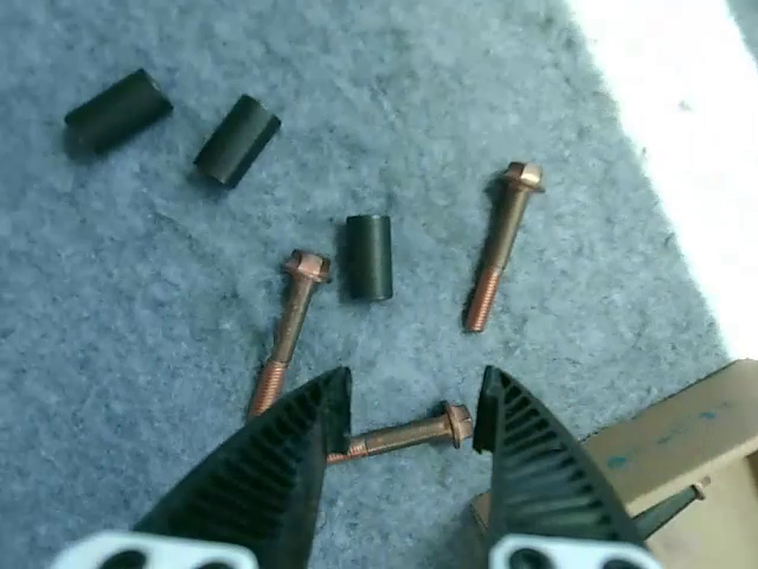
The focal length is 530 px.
the short black metal sleeve at x=249, y=127 estimated length (mm) ... 32
Euclidean distance the copper hex-head bolt at x=522, y=178 to the short black metal sleeve at x=249, y=127 (mm) ... 109
the short black metal sleeve at x=249, y=127 depth (mm) ... 199
lens-to-copper hex-head bolt at x=522, y=178 distance (mm) ... 217
